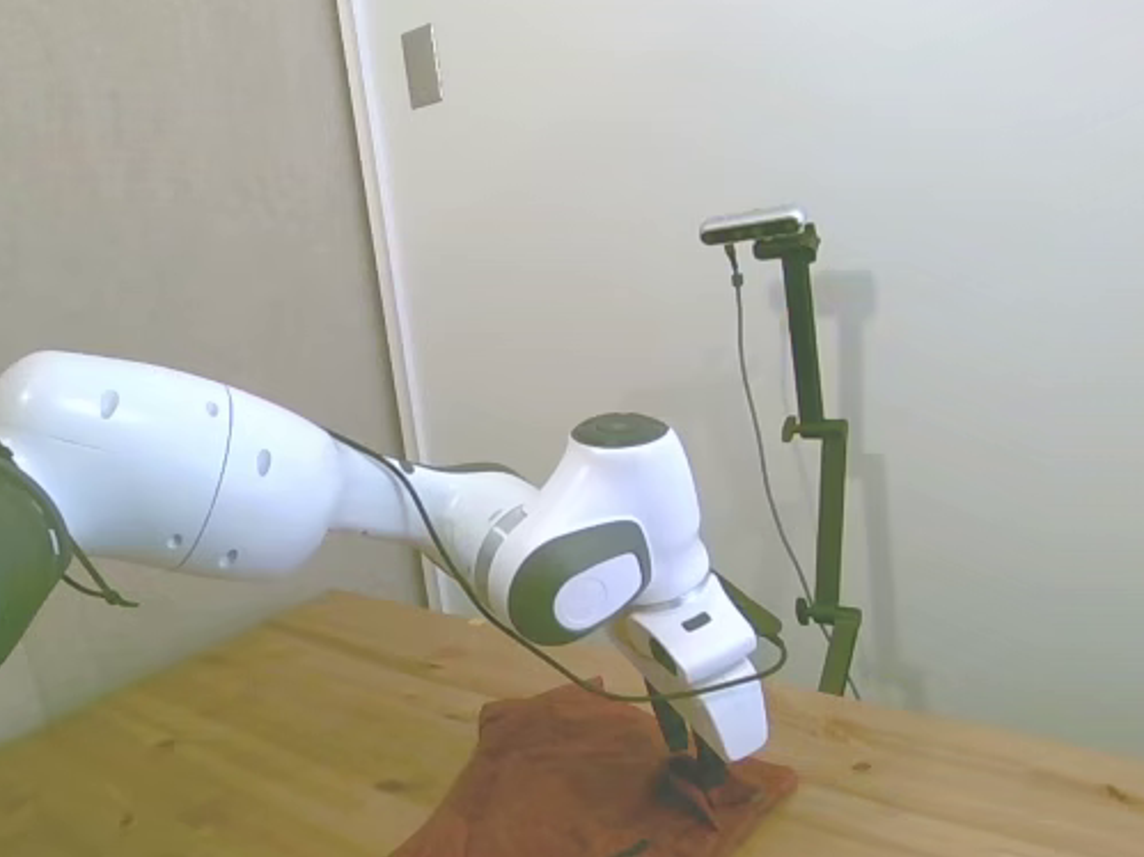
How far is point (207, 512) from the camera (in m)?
0.47
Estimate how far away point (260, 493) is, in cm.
47.5
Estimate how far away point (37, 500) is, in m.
0.41
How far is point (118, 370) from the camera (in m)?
0.46
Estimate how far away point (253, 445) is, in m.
0.47
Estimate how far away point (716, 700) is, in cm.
64.7
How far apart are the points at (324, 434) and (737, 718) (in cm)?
36.2
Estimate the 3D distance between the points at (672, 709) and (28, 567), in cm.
58.0
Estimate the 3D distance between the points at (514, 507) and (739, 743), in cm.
23.7
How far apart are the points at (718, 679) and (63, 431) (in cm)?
46.0
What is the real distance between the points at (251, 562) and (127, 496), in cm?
7.7
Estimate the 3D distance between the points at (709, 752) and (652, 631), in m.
0.14
